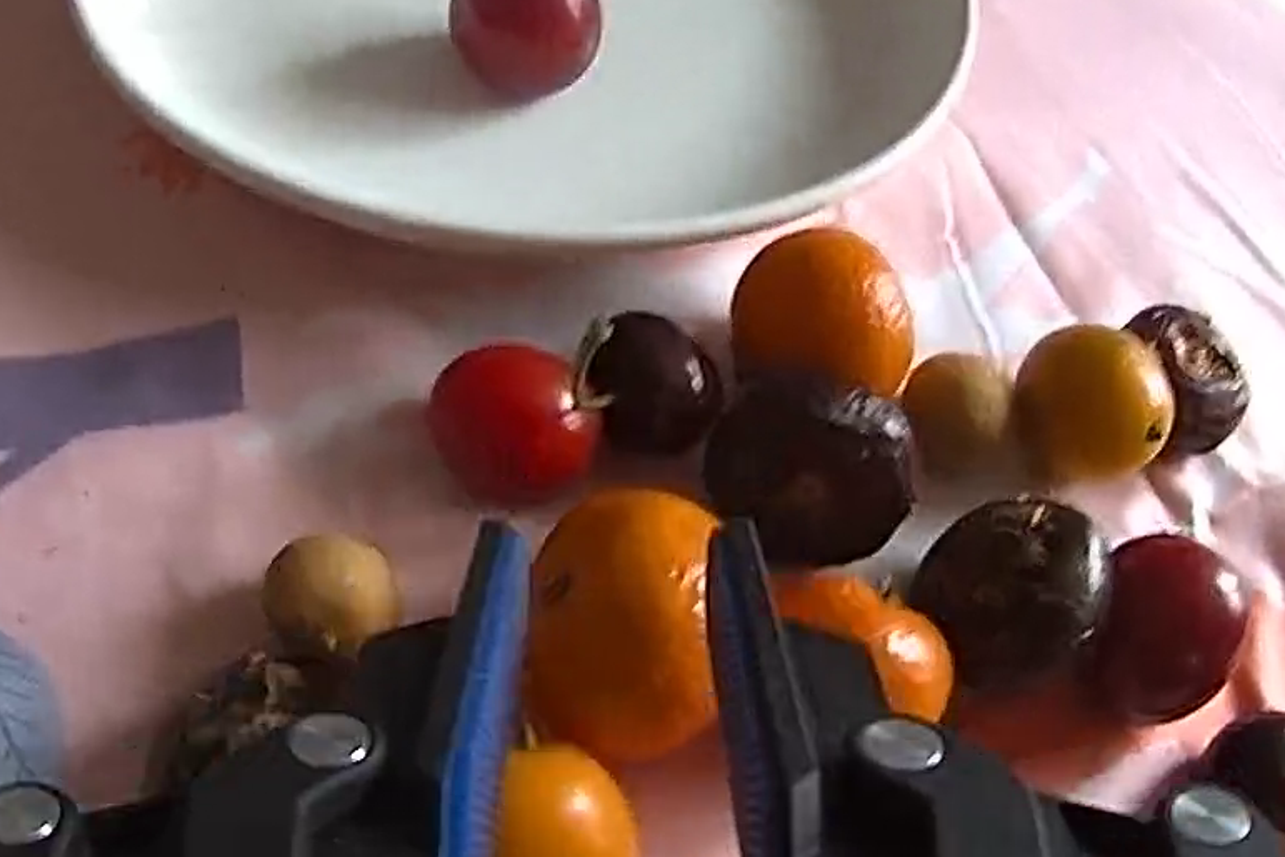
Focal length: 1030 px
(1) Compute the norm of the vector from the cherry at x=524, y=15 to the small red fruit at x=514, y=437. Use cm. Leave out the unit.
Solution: 10.4
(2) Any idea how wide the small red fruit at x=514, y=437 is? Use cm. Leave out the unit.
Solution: 2.9
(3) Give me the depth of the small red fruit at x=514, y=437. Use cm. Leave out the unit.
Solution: 18.7
